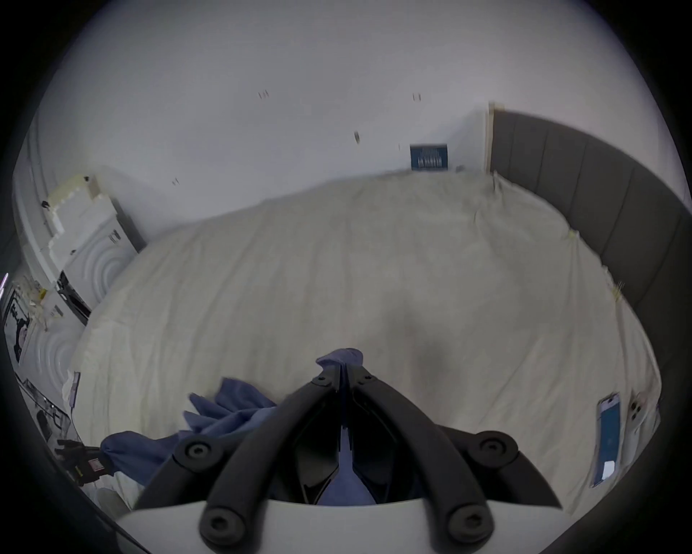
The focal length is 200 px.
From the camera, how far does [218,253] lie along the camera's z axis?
1.833 feet

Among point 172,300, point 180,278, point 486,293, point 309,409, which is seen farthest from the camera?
point 180,278

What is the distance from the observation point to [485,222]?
0.414m

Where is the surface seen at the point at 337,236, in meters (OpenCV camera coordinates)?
(-0.021, -0.098, 0.484)

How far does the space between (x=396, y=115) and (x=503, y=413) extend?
96.7 centimetres

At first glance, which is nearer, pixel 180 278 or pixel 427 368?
pixel 427 368

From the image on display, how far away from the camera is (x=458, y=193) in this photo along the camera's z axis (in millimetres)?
545

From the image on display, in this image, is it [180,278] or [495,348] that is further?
[180,278]

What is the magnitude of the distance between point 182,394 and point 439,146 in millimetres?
1163

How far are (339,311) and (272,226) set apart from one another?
414 millimetres

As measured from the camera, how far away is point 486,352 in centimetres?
23.1

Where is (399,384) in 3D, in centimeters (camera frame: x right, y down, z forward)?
(6.8, 13.7, 23.5)

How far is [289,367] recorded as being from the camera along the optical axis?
0.902 feet

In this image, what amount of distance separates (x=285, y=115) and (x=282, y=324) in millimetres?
823

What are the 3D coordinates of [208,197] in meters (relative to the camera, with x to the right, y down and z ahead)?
(-0.734, -0.425, 0.875)

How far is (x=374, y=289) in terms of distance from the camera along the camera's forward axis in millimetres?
349

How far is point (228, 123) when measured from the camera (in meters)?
0.636

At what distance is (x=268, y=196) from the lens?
903 millimetres

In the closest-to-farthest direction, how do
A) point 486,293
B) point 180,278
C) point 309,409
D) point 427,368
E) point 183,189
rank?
1. point 309,409
2. point 427,368
3. point 486,293
4. point 180,278
5. point 183,189

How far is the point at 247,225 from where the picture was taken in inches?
26.04

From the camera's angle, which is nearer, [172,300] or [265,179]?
[172,300]

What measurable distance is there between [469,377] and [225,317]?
16.92 inches

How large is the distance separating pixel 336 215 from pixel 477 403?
0.535 metres
